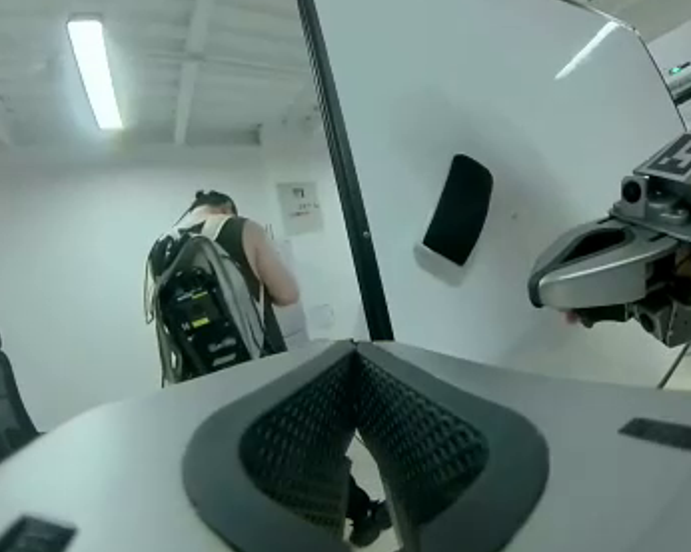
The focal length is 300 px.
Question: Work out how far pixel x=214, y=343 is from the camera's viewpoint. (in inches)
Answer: around 36 in

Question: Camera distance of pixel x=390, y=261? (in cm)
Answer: around 30 cm

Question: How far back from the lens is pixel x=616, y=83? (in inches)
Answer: around 18 in

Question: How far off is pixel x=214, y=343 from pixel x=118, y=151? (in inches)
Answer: around 111 in

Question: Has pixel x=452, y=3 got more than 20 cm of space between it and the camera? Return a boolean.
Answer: true

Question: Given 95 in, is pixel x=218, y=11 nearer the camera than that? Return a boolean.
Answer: true

